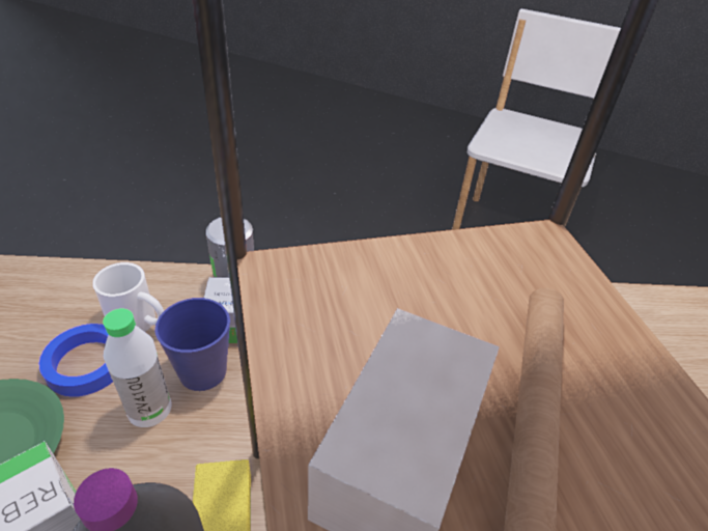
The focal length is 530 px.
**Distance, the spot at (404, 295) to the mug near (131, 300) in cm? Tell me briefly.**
Looks like 46.9 cm.

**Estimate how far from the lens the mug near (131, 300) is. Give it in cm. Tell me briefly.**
That's 72.6 cm.

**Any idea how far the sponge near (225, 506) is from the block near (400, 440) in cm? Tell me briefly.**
approx 38.5 cm

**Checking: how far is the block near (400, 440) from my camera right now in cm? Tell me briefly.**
Somewhere near 25.2 cm.

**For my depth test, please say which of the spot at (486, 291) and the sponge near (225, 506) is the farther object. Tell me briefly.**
The sponge near (225, 506) is the farther one.

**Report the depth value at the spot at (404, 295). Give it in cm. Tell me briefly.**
Around 40.8 cm.

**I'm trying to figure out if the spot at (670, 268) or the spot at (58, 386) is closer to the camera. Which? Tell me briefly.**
Pretty sure it's the spot at (58, 386).

